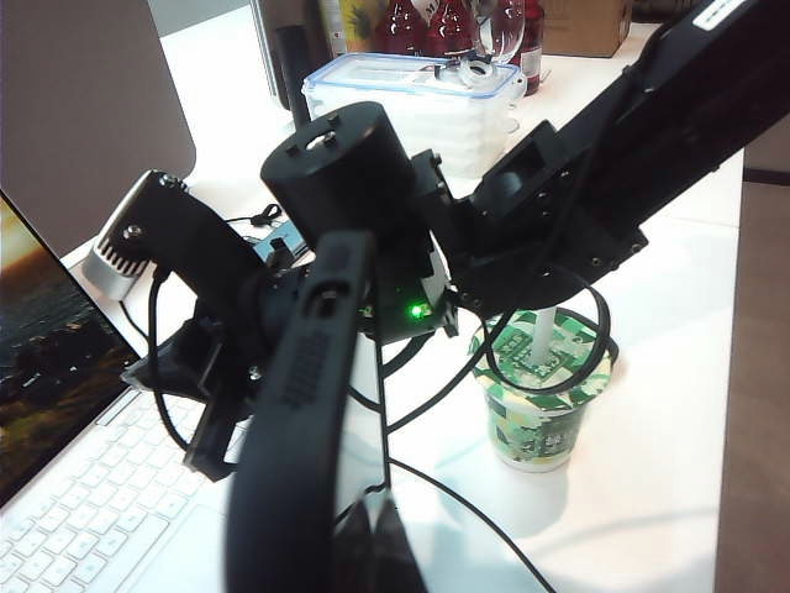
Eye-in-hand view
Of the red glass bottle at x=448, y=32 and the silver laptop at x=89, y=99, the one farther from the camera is the red glass bottle.
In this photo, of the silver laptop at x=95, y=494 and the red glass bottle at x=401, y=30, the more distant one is the red glass bottle.
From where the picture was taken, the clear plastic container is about 0.710 meters away.
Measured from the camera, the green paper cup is 0.372 meters away.
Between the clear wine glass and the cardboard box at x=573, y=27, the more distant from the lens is the cardboard box.
